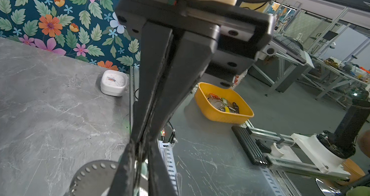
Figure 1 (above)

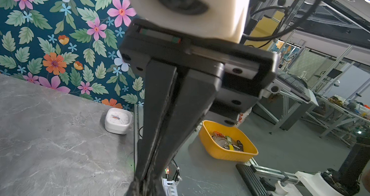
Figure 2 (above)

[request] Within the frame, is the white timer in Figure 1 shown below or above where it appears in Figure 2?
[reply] Above
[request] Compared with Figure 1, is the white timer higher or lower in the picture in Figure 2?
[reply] Lower
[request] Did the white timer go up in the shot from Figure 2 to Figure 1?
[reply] Yes
